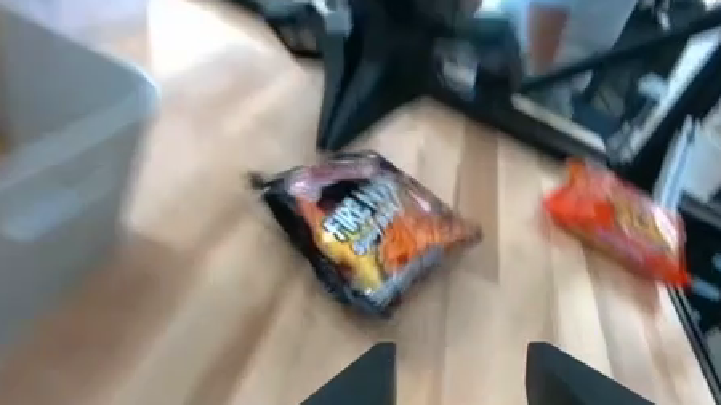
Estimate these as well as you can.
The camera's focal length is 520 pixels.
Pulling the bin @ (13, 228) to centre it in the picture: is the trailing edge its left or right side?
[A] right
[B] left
B
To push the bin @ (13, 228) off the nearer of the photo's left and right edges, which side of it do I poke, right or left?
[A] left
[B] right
B
